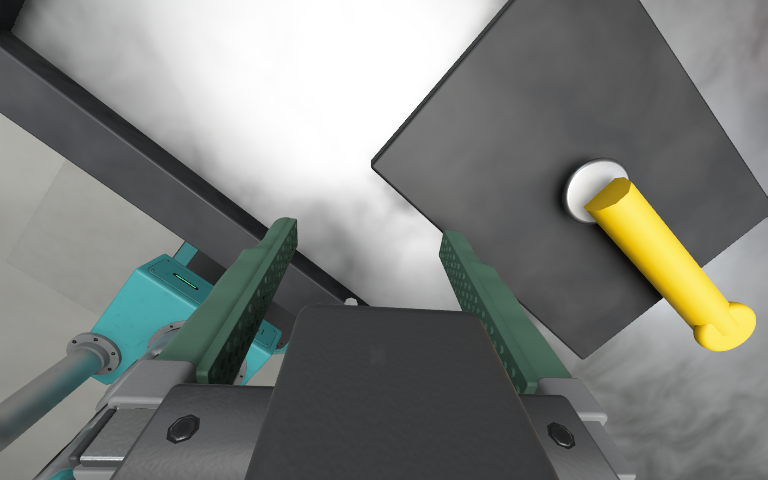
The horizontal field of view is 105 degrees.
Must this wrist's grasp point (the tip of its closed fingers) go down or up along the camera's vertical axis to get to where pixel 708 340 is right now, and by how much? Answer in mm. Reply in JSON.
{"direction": "down", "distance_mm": 67}

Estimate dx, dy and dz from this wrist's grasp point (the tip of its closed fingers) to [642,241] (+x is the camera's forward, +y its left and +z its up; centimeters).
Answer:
(0.1, -15.5, -0.2)

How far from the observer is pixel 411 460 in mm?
29

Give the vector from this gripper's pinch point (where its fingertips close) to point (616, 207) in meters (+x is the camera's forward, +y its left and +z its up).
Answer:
(-0.007, -0.134, 0.016)

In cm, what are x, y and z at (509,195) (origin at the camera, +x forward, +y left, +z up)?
(18.7, -7.9, 2.8)

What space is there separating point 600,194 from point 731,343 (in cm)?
14.1

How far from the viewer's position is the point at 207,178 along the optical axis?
22.4cm

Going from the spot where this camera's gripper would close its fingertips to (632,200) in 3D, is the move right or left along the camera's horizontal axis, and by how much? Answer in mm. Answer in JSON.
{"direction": "right", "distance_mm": 141}

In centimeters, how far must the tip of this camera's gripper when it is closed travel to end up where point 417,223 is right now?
8.2

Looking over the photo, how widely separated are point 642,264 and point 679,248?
1.9cm

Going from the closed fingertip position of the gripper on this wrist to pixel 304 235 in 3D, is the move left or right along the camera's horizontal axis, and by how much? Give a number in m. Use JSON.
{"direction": "left", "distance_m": 0.057}

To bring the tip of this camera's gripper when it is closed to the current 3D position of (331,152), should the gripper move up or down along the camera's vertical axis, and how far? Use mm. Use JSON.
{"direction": "up", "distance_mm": 64}

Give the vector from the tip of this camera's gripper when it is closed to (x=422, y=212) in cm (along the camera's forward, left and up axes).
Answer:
(1.9, -3.2, 1.6)

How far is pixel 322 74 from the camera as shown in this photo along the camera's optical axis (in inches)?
8.08

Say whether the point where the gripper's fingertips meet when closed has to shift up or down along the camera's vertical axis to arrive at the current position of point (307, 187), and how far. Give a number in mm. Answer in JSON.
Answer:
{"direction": "up", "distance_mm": 39}

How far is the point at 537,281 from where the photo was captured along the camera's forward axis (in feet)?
0.68

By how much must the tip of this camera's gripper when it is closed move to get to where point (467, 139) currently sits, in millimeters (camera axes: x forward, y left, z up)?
(7, -57, 58)

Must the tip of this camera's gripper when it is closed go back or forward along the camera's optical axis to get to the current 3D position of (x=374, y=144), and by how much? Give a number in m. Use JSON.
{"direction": "forward", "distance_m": 0.053}

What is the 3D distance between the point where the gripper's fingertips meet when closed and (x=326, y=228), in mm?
82
